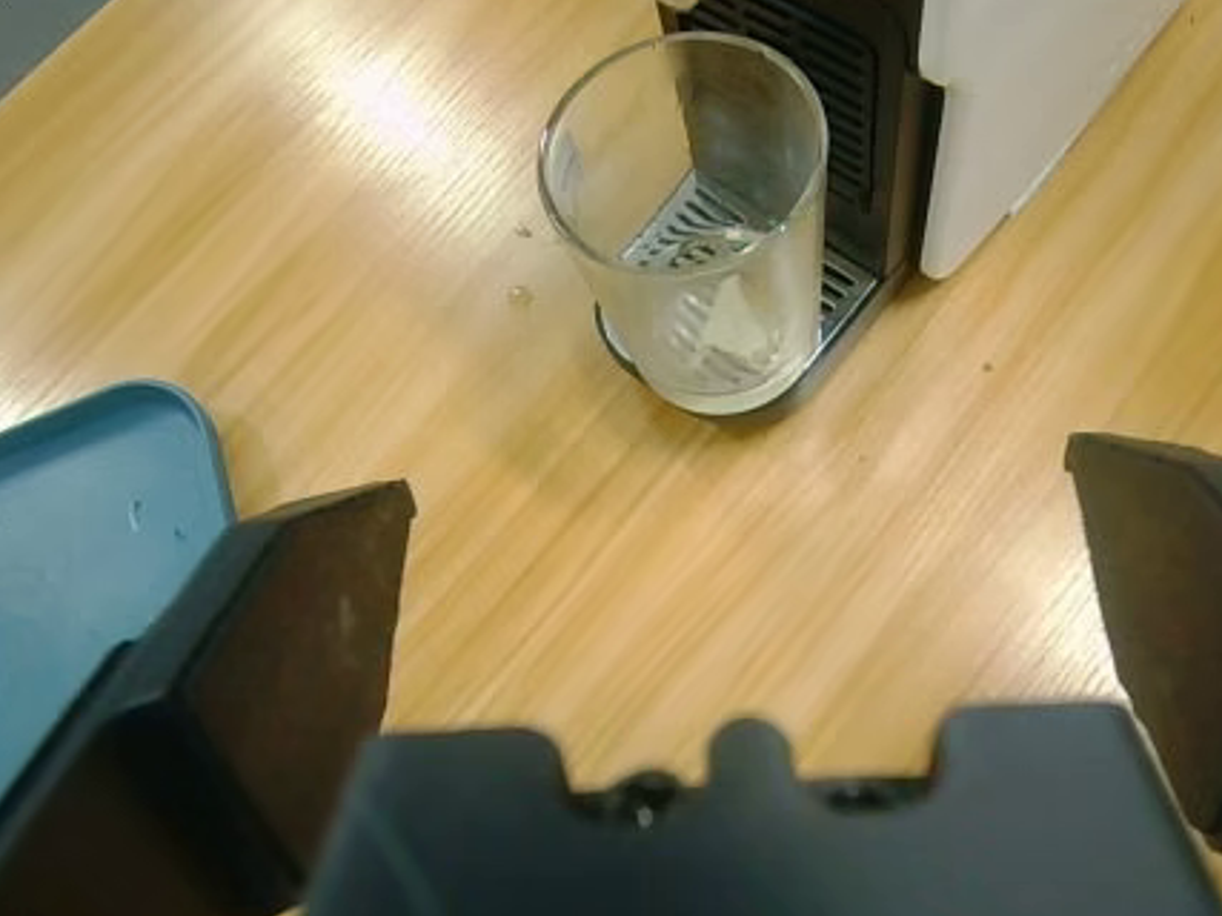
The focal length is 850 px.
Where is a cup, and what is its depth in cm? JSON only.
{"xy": [693, 310], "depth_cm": 22.8}
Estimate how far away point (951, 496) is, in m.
0.290
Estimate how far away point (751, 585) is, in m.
0.289
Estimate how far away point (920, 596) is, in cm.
28.1
